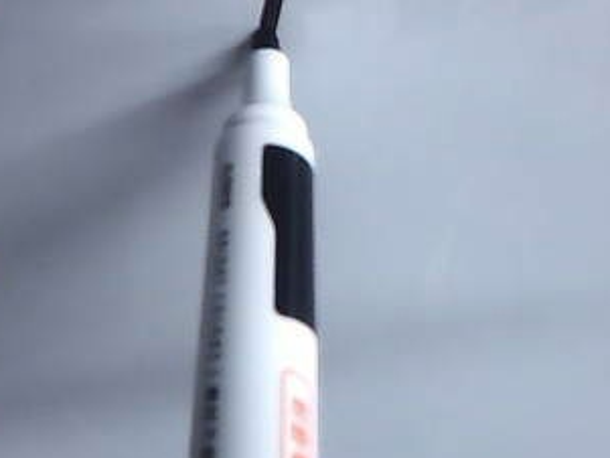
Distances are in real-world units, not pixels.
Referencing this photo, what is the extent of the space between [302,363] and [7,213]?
112 millimetres

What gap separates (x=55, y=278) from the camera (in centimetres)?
21.4

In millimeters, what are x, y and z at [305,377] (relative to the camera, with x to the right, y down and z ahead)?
(0, 19, 115)

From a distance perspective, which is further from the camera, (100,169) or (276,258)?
(100,169)

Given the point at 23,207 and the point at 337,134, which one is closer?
the point at 337,134

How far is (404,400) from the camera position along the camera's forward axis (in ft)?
0.673

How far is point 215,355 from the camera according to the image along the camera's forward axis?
4.50 inches

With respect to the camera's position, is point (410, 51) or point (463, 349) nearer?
point (410, 51)

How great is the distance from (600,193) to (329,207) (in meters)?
0.051

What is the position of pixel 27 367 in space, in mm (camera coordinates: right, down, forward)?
(-70, 35, 238)

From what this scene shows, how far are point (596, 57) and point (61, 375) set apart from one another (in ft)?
0.511

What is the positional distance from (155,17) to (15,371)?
117mm

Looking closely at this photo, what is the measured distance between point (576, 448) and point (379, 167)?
8.0 centimetres

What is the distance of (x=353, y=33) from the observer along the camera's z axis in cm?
15.3

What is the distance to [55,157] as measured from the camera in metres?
0.190

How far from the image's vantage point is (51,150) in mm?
189

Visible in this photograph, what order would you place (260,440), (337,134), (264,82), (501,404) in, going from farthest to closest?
(501,404), (337,134), (264,82), (260,440)

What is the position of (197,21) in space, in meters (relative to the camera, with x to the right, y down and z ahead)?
(-0.019, -0.036, 0.161)

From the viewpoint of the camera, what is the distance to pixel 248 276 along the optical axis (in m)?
0.120

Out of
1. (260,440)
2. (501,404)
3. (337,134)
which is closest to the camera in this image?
(260,440)

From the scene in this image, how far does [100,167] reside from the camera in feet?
0.618

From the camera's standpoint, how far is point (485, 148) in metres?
0.159
